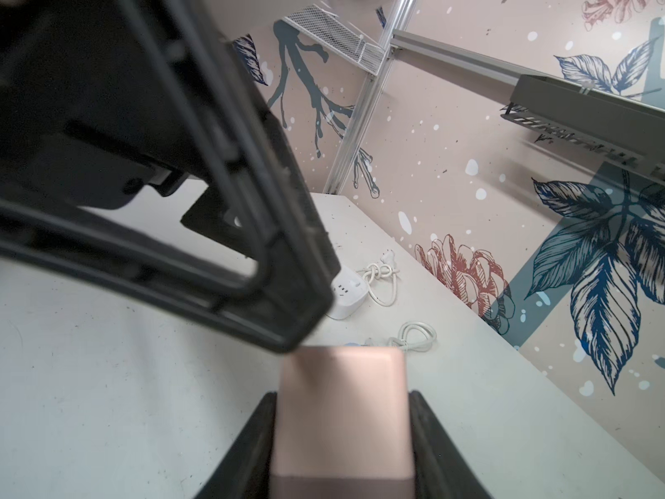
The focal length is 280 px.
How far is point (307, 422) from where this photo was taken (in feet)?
0.263

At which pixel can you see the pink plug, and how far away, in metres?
(342, 415), 0.080 metres

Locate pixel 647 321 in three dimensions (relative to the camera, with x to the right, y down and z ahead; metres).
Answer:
(0.520, 0.110, 0.441)

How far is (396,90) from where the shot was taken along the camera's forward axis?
747mm

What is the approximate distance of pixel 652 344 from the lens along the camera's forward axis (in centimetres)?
43.8

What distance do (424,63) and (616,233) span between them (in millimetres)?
534

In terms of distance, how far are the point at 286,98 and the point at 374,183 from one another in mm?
317

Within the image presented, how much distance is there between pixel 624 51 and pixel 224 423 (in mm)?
765

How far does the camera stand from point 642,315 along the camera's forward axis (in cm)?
44.5

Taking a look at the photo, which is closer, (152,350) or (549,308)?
(152,350)

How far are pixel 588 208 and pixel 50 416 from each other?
0.748m

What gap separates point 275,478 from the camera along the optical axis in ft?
0.250

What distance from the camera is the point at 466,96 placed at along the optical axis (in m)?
0.626

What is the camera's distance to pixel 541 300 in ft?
1.782

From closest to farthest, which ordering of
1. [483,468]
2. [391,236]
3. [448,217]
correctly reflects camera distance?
[483,468], [448,217], [391,236]

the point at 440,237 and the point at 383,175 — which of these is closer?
the point at 440,237

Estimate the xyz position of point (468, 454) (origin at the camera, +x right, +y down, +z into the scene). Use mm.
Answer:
(159, 223, 322)

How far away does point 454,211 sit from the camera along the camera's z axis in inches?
25.95
